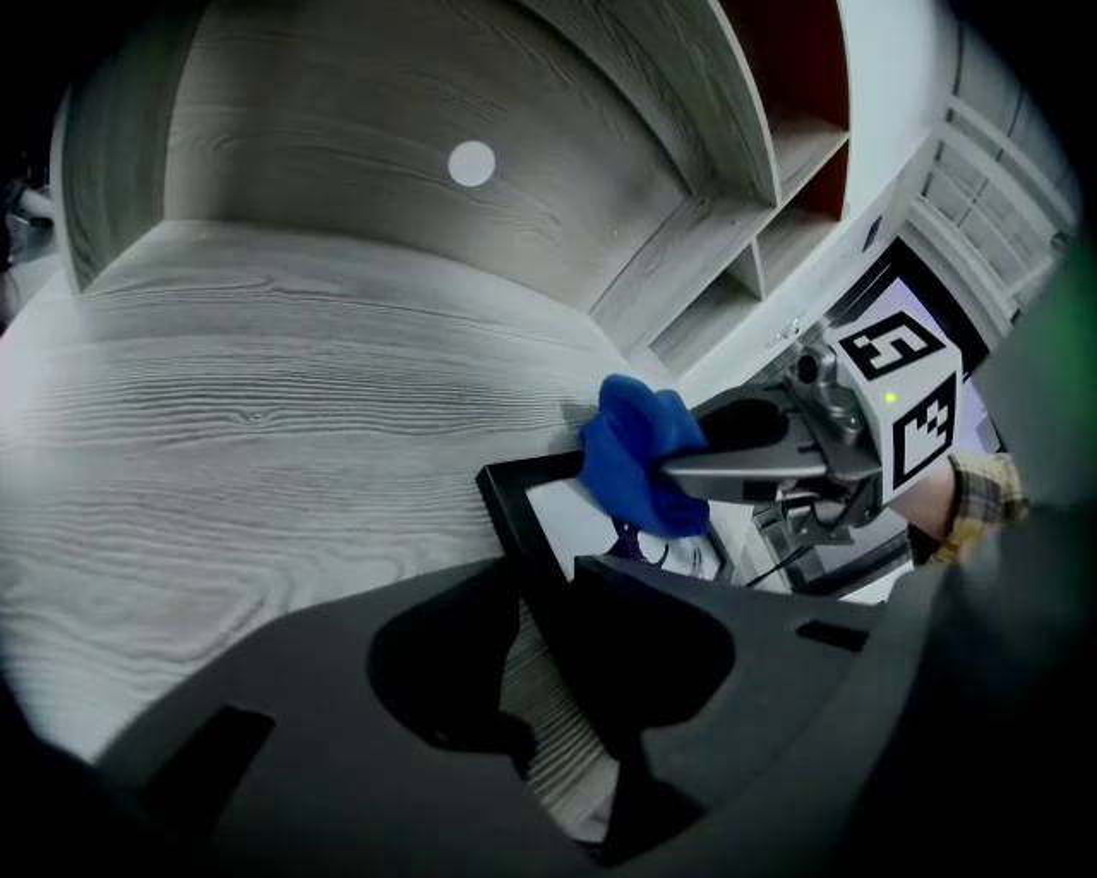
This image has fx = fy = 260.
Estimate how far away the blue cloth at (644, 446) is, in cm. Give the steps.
Real size ≈ 9.1 cm
Opposite edges: (644, 386), (644, 530)
Size in the image = 530 - 386 = 144 px
Distance from the camera = focal length × real size / size in the image = 260 × 9.1 / 144 = 16.4 cm
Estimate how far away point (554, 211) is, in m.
0.273
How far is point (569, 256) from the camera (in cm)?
34.2
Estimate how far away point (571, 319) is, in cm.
38.0
